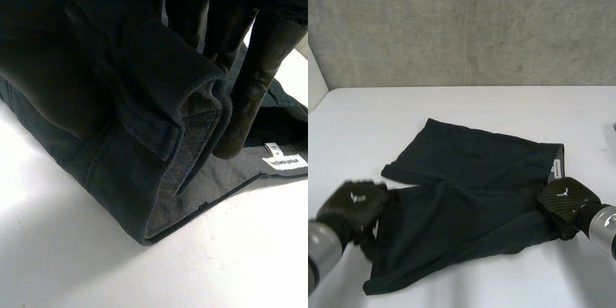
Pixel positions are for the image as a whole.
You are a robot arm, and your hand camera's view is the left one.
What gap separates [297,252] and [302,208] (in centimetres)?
5.0

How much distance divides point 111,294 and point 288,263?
14.0 centimetres

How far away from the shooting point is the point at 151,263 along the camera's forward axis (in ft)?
0.501

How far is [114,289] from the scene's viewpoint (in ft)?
0.445

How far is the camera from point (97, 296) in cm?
13.0

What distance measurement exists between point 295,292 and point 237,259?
5.1 centimetres

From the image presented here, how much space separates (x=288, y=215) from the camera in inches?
8.85

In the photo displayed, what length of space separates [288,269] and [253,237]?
35 millimetres

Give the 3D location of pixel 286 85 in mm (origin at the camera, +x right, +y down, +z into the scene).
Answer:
(218, -113, 417)

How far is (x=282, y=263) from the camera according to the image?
0.192m

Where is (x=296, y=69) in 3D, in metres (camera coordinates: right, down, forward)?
(0.287, -0.171, 0.511)

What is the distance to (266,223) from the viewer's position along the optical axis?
209 mm

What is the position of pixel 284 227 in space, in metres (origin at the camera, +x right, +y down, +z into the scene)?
(0.110, 0.062, 0.214)

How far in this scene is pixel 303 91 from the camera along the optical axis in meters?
0.441

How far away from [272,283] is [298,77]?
423mm

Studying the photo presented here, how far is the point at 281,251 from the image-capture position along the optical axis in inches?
7.79

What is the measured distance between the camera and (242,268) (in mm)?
176

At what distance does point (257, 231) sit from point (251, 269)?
3.2 cm
